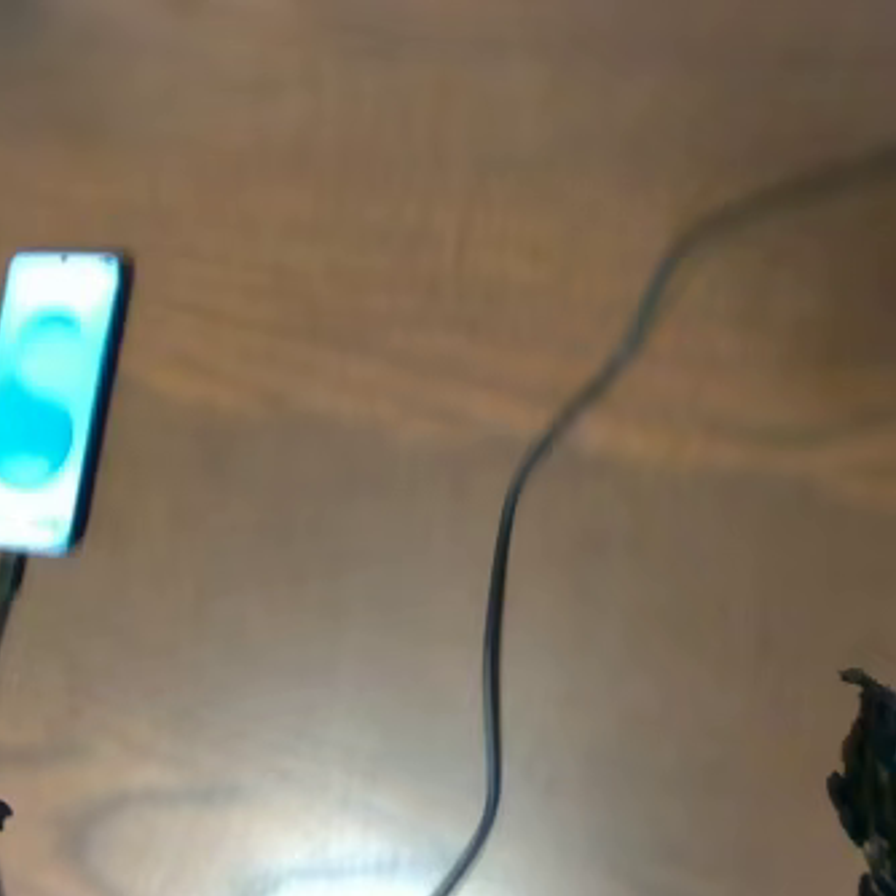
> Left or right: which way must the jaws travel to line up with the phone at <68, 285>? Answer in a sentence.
To grasp the phone at <68, 285>, the jaws have to slide left.
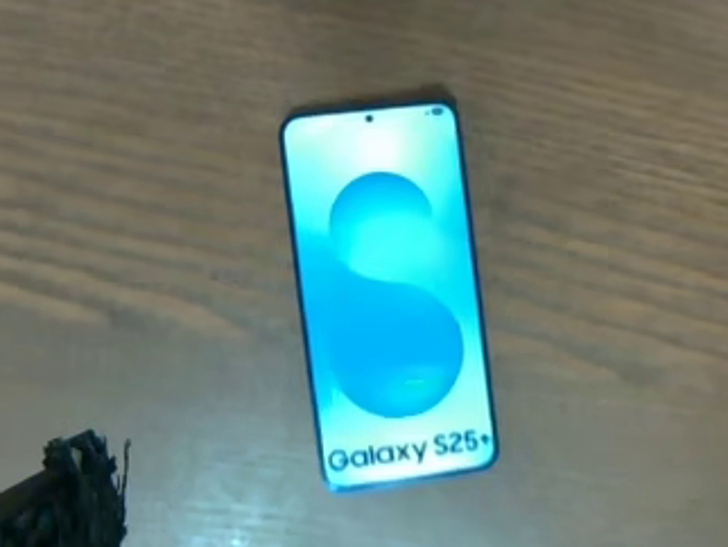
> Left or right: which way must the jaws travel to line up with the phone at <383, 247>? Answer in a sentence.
To grasp the phone at <383, 247>, the jaws have to slide left.
